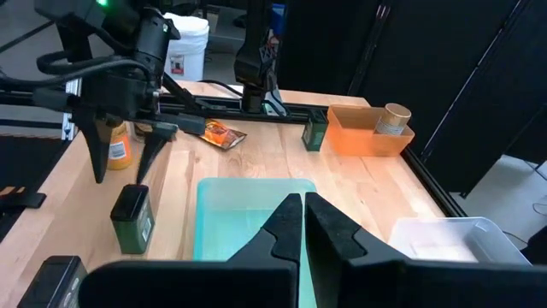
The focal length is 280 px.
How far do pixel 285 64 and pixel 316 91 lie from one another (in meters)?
0.22

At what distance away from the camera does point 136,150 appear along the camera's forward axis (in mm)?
537

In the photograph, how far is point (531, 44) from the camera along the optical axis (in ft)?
4.05

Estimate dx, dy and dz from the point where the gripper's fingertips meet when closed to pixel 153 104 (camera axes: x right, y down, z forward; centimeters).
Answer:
(-15.3, -7.7, 21.4)

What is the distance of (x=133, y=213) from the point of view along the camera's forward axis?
33.6 centimetres

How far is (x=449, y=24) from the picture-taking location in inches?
46.27

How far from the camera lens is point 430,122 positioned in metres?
1.51

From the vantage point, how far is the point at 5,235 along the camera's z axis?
36.9cm

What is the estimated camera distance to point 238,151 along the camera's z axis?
23.34 inches

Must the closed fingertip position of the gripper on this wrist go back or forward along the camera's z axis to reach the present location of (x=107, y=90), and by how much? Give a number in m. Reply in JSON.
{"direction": "forward", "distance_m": 0.163}

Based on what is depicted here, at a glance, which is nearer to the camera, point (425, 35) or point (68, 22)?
point (68, 22)

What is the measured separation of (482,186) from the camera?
2.10 metres

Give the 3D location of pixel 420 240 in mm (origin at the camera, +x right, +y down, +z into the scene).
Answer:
(243, 144, 460)

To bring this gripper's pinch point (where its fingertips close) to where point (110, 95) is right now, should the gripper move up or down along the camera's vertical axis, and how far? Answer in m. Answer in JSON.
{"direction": "up", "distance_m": 0.078}

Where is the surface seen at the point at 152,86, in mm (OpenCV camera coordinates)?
(-138, -77, 309)

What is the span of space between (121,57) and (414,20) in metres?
1.26

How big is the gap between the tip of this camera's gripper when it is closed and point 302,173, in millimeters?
464

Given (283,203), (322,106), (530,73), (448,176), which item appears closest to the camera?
(283,203)

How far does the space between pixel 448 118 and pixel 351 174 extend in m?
1.21

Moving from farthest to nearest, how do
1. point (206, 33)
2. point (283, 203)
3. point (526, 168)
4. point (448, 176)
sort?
1. point (526, 168)
2. point (206, 33)
3. point (448, 176)
4. point (283, 203)

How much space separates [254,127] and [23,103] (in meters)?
0.50

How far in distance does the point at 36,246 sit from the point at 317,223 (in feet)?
1.46

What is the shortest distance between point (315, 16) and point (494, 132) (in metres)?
1.22

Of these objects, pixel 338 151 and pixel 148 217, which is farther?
pixel 338 151

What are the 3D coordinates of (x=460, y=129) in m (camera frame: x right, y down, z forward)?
(1.044, -0.143, 1.547)

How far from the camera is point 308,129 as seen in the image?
627mm

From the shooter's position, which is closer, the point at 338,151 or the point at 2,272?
the point at 2,272
